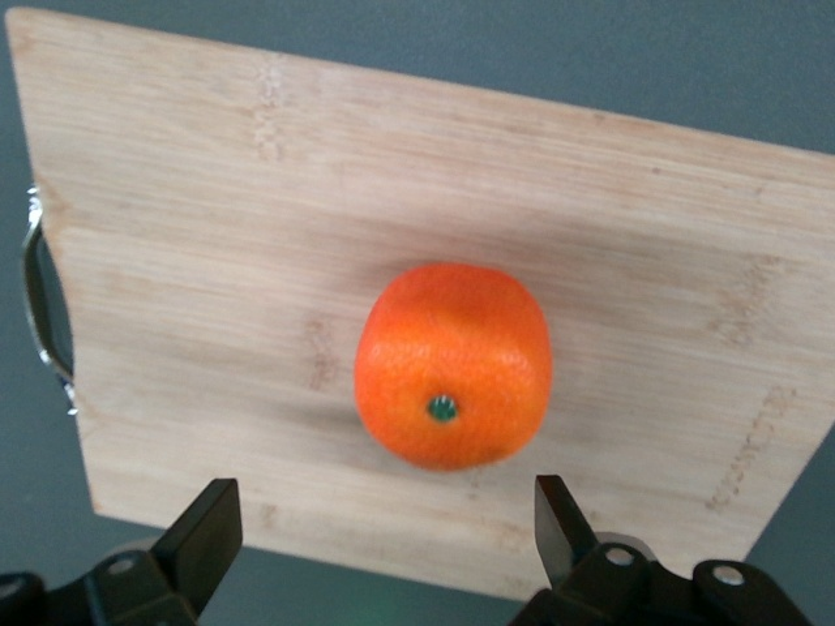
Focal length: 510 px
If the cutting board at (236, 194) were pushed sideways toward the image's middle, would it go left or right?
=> right
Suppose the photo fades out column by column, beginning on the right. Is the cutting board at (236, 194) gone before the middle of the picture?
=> no
